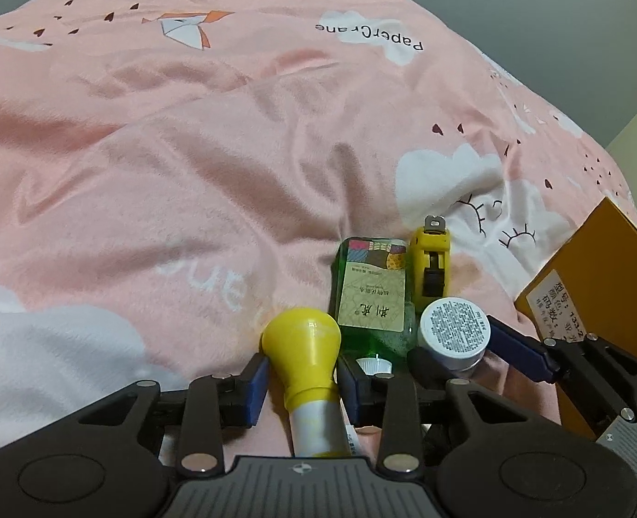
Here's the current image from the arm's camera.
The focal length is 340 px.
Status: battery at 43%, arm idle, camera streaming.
<question>Quick one: depth of the pink bed cover @ 171,167 in cm?</question>
<answer>approximately 16.1 cm</answer>
<question>Tell me how far into the scene the surface at 84,150 sits, measured from the camera. (in cm)</question>
<answer>approximately 14.8 cm</answer>
<question>Which one's further back, the surface at 265,59 or the surface at 357,373?</question>
<answer>the surface at 265,59</answer>
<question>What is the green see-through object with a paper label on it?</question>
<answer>It looks like a small green bottle.</answer>
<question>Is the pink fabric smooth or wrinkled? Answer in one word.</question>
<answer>Wrinkled</answer>
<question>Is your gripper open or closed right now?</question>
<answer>My gripper is open, with its fingers spread apart.</answer>
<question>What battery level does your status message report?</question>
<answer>My status message reports the battery at 43%.</answer>
